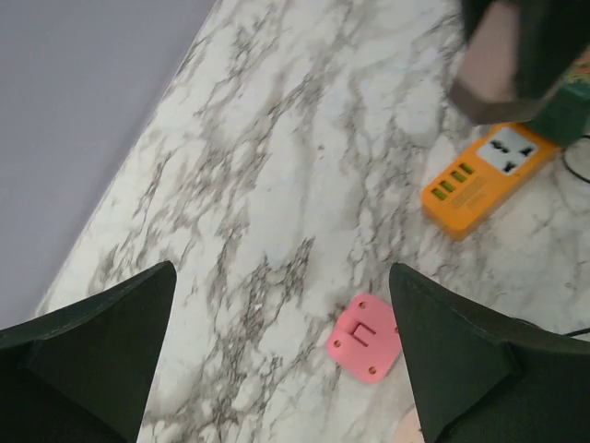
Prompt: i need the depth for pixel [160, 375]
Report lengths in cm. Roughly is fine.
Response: Approximately 39 centimetres

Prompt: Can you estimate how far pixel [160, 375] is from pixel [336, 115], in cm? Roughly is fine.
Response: Approximately 35 centimetres

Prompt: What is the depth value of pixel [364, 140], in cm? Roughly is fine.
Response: Approximately 39 centimetres

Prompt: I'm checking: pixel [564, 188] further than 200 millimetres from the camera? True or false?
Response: True

